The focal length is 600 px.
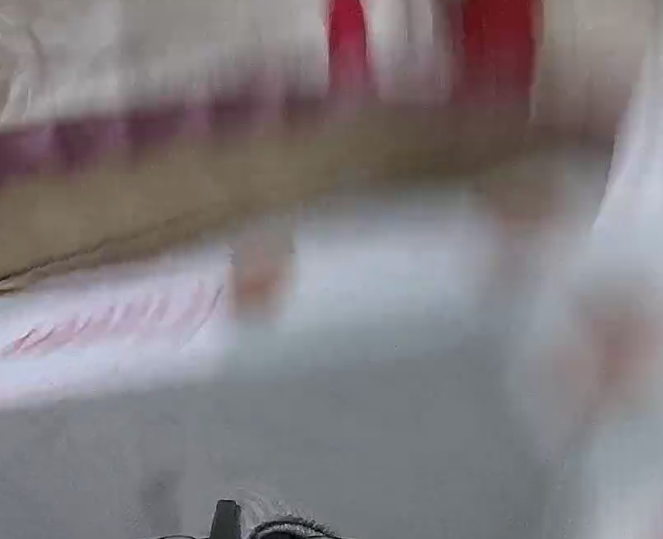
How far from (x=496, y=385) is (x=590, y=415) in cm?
5.4

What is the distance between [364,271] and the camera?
1.378 feet

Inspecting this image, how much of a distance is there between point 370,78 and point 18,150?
267mm

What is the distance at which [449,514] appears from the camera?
24.8 centimetres

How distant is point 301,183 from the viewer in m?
0.494

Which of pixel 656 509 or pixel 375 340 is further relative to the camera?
pixel 375 340

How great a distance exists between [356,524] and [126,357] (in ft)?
0.624

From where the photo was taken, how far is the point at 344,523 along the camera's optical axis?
9.75 inches

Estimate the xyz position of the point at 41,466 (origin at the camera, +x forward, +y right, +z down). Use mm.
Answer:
(279, -151, 100)

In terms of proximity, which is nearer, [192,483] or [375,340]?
[192,483]

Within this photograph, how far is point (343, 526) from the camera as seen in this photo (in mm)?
247

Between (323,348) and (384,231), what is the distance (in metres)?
0.139

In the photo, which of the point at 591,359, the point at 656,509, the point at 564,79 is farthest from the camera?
the point at 564,79

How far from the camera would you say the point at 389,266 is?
1.384 feet

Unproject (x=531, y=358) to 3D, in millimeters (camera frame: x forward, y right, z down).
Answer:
(330, 115, 47)

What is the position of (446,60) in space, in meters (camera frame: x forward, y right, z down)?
(0.420, 0.086, -0.153)

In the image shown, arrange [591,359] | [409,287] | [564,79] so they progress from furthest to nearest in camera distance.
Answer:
[564,79]
[409,287]
[591,359]

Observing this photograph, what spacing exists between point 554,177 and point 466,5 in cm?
17.8

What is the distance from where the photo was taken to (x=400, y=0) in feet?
1.274

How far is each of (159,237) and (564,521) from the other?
1.235 feet

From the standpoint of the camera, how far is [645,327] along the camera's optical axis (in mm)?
342

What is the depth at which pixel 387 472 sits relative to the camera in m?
0.272

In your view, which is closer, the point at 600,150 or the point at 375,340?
the point at 375,340
